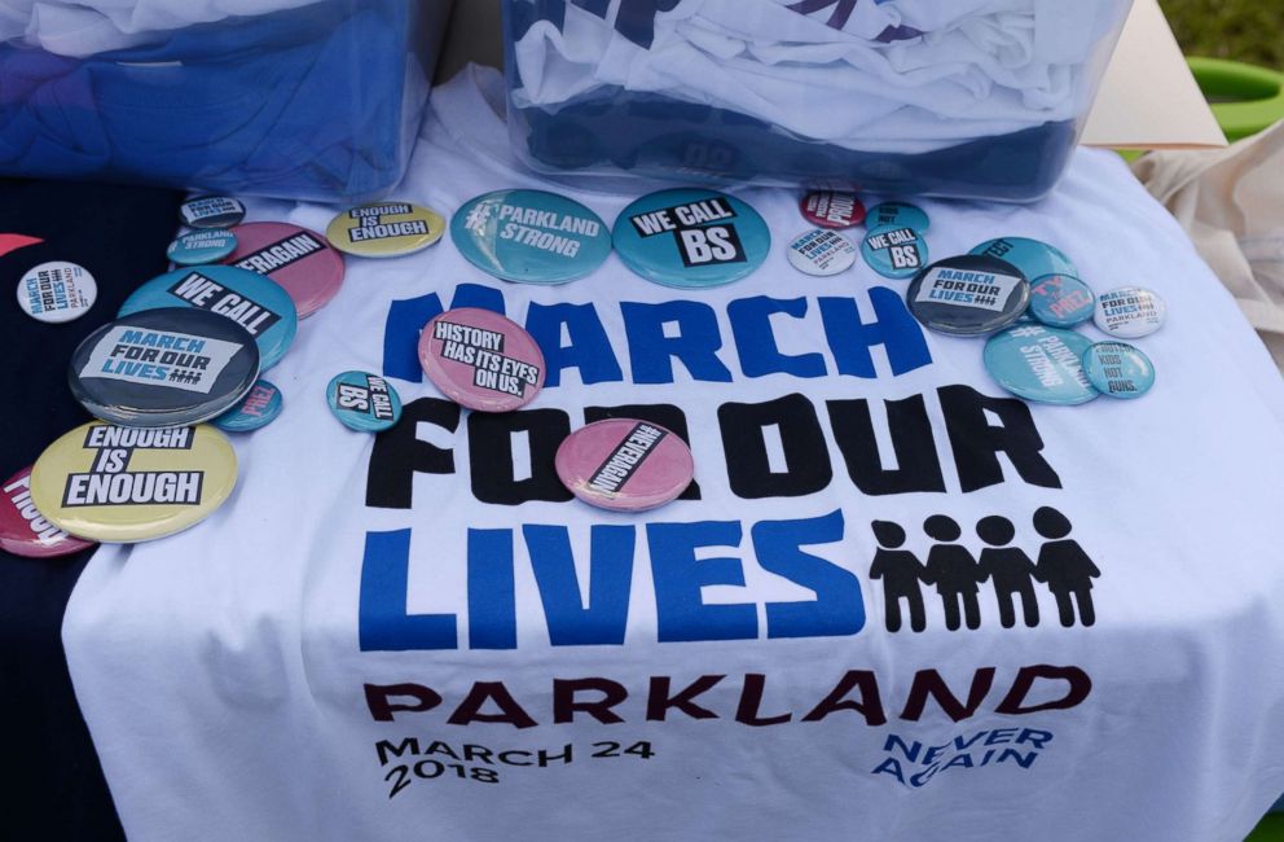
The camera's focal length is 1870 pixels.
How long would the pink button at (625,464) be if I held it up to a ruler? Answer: It comes to about 55 millimetres.
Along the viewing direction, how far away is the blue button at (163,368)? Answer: Roughly 756 millimetres from the viewpoint.
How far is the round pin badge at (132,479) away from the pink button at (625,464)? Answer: Best guess: 192 millimetres.
